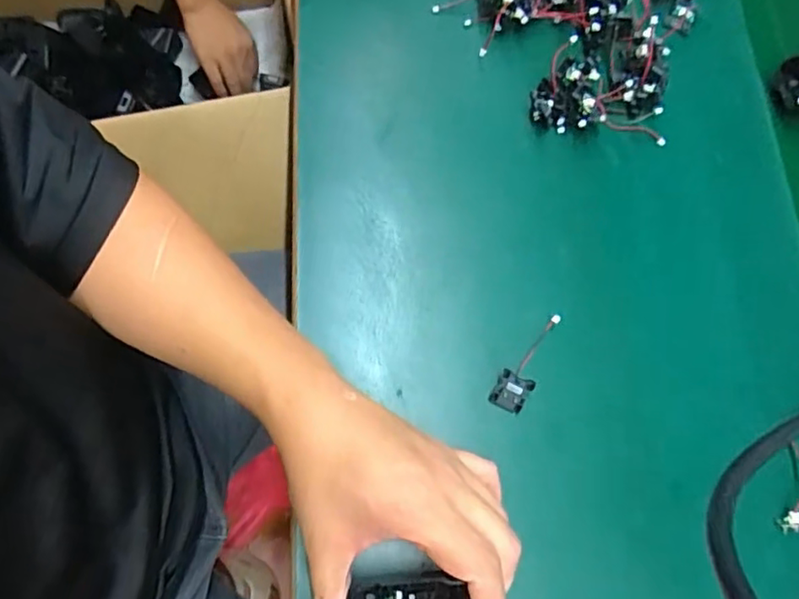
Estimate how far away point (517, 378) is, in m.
0.388
